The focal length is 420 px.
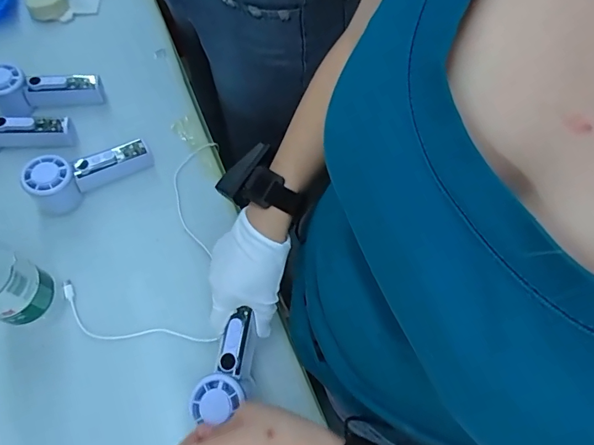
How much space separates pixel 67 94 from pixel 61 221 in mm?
194

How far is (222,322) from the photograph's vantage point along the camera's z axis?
43.0cm

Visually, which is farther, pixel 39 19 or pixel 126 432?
pixel 39 19

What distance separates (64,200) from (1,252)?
0.160 metres

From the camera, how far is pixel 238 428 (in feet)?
1.143

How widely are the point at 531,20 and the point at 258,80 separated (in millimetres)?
437

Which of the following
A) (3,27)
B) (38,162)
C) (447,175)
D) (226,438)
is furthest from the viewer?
(3,27)

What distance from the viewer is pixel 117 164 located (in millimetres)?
541

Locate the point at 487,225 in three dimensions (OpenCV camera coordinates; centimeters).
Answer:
(6.6, 0.1, 14.9)

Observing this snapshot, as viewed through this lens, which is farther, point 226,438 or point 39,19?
point 39,19

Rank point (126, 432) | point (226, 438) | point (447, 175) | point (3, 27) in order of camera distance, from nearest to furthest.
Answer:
point (447, 175), point (226, 438), point (126, 432), point (3, 27)

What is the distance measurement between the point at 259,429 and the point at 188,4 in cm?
49.7

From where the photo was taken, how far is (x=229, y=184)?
0.440 m

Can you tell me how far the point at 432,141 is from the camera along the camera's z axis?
0.164 meters

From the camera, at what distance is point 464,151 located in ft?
0.506

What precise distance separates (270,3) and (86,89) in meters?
0.310

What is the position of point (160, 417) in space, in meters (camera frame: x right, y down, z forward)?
(-0.147, 0.208, 0.457)

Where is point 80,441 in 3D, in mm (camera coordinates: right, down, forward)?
(-223, 225, 438)

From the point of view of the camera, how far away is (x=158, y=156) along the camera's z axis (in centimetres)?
59.1

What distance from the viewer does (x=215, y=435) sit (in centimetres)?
35.0

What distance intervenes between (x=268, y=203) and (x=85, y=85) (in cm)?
38.4

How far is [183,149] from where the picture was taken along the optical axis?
0.594m

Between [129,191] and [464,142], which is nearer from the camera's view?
[464,142]
